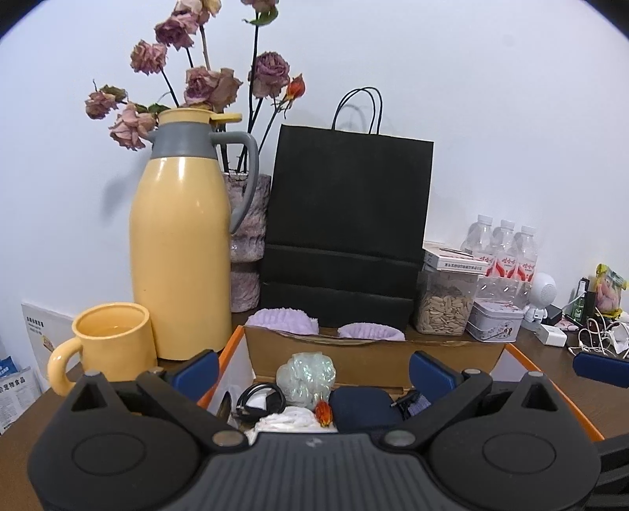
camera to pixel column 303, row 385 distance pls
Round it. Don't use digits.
Twenty-seven centimetres.
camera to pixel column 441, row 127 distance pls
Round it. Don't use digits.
Fifty centimetres.
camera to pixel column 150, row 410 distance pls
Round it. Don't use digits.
Eight centimetres.
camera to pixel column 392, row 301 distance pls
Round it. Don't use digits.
Forty-seven centimetres.
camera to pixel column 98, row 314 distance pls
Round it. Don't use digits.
Twenty-eight centimetres.
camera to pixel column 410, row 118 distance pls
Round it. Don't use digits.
Forty-nine centimetres.
